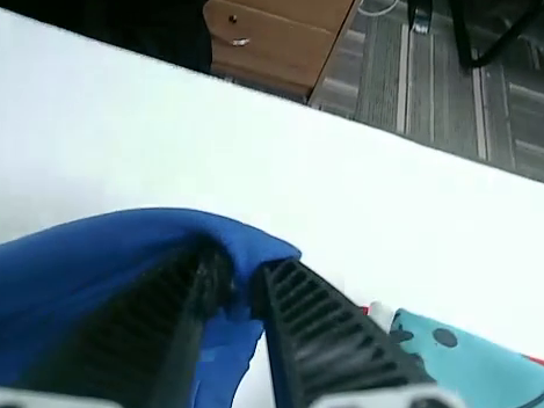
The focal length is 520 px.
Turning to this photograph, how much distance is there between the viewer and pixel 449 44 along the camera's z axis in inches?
62.72

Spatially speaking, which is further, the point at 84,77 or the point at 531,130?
the point at 531,130

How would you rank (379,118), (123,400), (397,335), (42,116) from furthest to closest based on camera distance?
(379,118) > (42,116) > (397,335) > (123,400)

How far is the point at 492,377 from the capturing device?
0.235m

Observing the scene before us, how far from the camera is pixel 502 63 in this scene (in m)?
1.599

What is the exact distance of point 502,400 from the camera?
0.231 metres

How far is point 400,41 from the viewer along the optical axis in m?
1.550

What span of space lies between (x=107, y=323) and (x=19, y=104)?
0.890ft

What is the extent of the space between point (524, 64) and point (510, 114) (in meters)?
0.249

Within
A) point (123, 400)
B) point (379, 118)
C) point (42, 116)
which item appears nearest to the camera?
point (123, 400)

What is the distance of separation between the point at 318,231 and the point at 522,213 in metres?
0.151

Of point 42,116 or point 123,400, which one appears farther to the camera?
point 42,116

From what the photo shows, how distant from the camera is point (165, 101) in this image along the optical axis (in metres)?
0.350

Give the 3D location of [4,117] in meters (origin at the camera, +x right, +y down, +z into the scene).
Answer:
(-0.164, -0.053, 0.316)

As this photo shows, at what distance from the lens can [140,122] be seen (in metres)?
0.336

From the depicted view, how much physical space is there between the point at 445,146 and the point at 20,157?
3.994 feet

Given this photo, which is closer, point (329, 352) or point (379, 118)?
point (329, 352)

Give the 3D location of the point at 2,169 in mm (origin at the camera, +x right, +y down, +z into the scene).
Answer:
(-155, -20, 298)

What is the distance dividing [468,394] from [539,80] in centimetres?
161.0

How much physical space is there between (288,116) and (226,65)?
1.016 metres

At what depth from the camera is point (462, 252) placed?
1.109 ft

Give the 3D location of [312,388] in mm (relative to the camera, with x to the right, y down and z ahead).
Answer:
(6, 29, 86)

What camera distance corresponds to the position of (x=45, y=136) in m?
0.316
